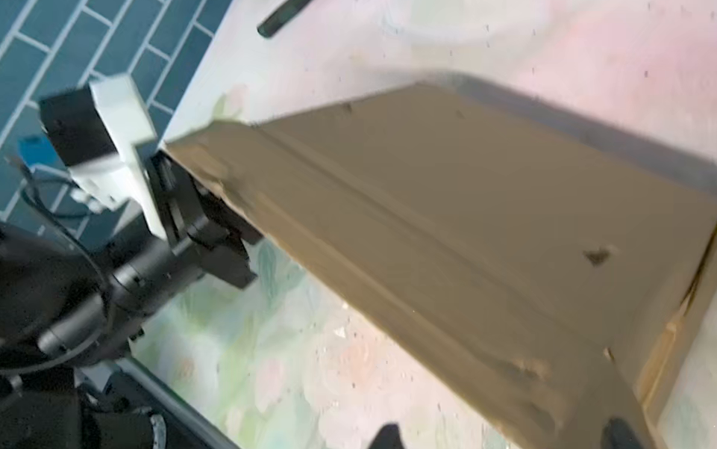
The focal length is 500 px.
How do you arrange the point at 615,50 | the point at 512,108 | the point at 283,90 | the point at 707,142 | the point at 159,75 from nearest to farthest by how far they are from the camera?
the point at 707,142 → the point at 615,50 → the point at 512,108 → the point at 283,90 → the point at 159,75

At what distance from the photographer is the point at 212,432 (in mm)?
561

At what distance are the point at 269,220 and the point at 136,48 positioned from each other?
623mm

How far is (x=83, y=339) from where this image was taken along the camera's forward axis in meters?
0.398

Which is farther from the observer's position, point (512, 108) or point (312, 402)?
point (312, 402)

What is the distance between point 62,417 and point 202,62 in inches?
20.44

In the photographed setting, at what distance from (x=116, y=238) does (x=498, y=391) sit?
0.982ft

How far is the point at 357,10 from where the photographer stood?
0.604 meters

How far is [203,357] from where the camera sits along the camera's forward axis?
59.8 centimetres

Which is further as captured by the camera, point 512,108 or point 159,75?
point 159,75

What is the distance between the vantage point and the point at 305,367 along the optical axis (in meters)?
0.510

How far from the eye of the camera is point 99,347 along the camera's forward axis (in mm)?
404

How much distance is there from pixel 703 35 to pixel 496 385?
0.342 metres

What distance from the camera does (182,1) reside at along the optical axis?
800mm

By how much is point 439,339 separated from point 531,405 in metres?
0.040

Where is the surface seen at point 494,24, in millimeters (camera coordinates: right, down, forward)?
(135, -187, 473)

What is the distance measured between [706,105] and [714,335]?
0.159 metres

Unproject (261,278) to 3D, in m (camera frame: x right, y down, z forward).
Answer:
(-0.092, 0.048, 0.578)

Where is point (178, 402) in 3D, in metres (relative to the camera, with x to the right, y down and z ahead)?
(-0.170, 0.162, 0.603)

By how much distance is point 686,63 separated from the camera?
34.5 cm

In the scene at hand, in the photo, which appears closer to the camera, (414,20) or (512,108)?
(512,108)

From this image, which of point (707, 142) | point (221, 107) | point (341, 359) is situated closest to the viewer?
point (707, 142)

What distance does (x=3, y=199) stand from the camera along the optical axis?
741 mm
